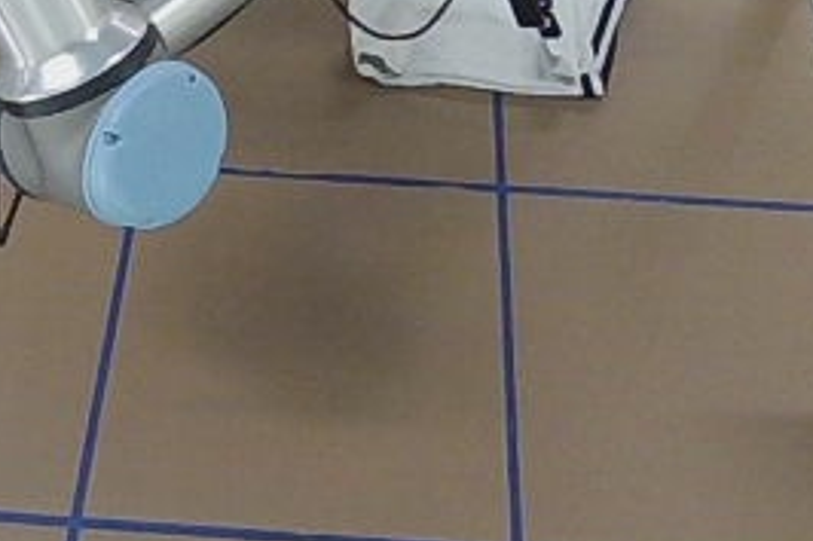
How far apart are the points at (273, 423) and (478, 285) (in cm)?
26.0
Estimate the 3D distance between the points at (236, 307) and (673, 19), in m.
0.669
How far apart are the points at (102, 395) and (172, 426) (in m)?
0.076
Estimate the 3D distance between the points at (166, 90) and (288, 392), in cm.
44.4
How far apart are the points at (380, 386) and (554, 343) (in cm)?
18.2
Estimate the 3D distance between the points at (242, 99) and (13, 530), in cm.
54.3
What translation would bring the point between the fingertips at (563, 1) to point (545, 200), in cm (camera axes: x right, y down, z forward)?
-1.9, 21.6, 0.4
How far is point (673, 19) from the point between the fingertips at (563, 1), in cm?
24.3
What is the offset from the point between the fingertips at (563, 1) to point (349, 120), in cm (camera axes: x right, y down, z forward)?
-22.9, 12.4, 6.9
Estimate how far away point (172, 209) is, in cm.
78.1
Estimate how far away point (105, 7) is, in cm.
74.0
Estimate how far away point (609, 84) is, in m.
1.318
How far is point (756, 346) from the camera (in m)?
1.126
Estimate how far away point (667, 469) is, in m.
1.054
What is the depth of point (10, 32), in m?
0.725
